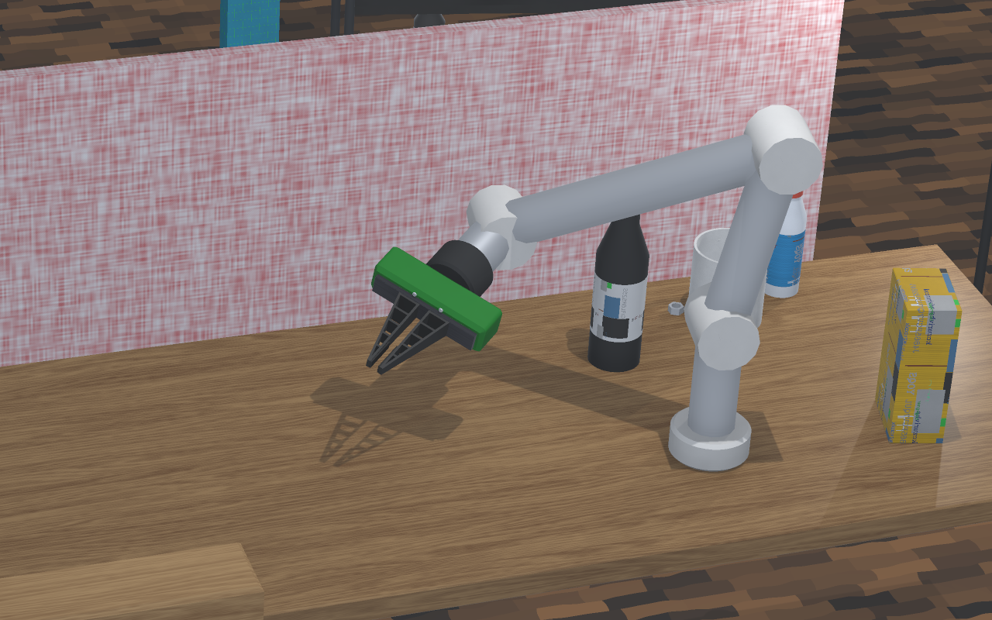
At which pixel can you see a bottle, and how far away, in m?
[618,297], 3.812 m

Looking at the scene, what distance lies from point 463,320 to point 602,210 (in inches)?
7.54

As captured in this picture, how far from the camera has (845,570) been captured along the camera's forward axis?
4.74m

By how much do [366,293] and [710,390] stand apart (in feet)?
2.58

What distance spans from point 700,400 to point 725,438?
5.3 cm

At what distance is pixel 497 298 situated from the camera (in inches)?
173.63

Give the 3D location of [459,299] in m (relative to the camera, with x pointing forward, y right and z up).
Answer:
(3.664, -0.040, 0.011)

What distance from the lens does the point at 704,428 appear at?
368.9cm

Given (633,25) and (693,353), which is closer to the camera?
(693,353)

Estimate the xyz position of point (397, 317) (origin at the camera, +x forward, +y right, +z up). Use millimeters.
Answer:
(3661, -106, -8)

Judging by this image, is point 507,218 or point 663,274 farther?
point 663,274

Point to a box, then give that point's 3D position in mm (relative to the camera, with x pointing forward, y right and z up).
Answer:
(917, 355), at (3710, 460, -49)

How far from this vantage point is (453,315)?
3653mm

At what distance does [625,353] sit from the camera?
3.85 meters

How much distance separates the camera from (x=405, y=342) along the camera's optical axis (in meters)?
3.63

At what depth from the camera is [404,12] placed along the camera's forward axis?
211.16 inches

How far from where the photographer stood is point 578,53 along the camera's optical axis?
13.975 ft

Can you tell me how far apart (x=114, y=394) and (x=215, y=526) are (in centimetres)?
27.8

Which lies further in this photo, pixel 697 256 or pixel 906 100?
pixel 906 100
